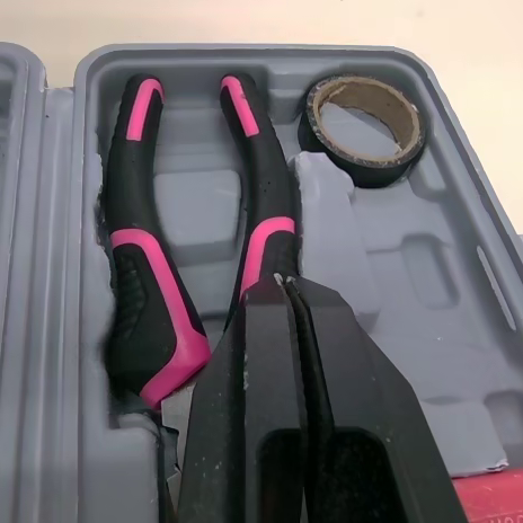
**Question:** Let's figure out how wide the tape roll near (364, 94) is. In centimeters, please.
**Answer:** 4.1 cm.

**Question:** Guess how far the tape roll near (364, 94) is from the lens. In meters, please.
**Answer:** 0.152 m.

